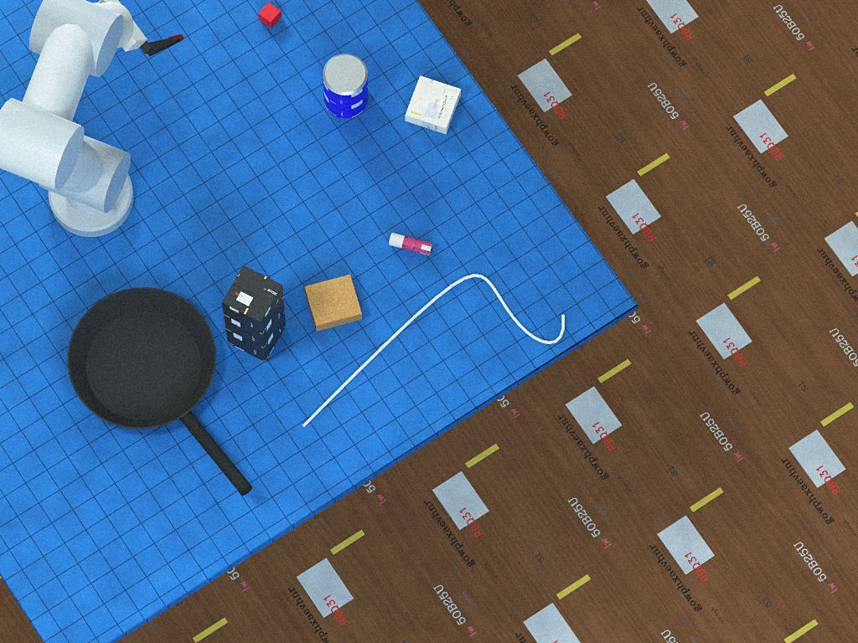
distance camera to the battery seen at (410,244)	5.15 m
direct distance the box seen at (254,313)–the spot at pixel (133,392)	0.30 m
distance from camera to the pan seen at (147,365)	5.10 m
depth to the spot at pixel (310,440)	5.07 m
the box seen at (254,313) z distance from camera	4.91 m
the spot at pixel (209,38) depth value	5.28 m
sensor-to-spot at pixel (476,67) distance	6.21 m
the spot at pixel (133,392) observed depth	5.08 m
